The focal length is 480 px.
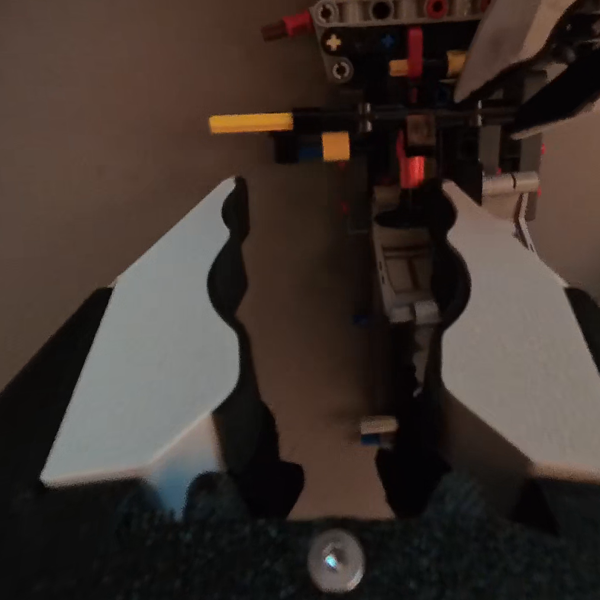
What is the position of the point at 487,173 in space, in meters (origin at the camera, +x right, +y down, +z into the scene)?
(0.062, -0.042, 0.146)

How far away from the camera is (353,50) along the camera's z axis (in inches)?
5.19

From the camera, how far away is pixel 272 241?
0.186 m

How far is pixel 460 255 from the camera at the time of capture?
0.319ft

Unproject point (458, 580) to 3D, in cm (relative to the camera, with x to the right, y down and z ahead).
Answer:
(1.6, 2.8, 5.1)

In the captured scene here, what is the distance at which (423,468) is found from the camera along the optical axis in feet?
0.699

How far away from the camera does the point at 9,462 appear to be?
7.1cm

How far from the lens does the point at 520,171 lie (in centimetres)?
15.0

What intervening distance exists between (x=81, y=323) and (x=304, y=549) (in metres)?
0.056

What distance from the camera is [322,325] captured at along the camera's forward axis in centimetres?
20.4

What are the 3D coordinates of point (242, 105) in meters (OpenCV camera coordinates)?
(-0.020, -0.070, 0.162)

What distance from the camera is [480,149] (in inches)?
5.46

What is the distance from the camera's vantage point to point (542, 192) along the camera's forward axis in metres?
0.176
